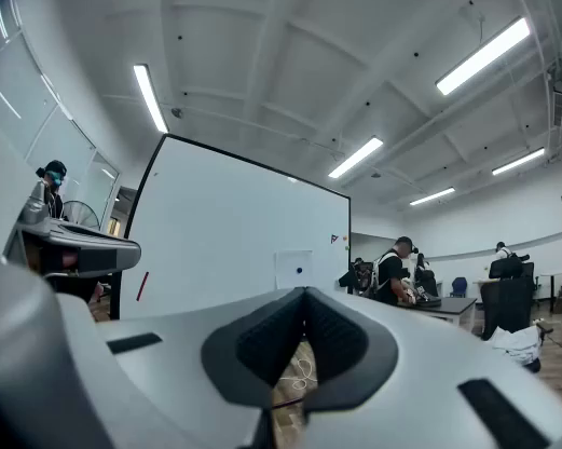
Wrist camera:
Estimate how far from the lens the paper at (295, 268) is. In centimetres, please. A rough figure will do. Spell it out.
eighty-seven centimetres
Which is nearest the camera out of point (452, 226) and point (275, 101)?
point (275, 101)
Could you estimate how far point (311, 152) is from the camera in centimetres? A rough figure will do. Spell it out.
three hundred sixty-three centimetres
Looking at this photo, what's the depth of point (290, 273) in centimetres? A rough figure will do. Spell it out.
eighty-five centimetres
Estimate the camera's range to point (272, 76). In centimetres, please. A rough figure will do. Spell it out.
two hundred one centimetres
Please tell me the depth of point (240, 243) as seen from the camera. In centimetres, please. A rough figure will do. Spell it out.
seventy-seven centimetres
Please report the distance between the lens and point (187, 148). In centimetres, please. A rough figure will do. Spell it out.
seventy-one centimetres
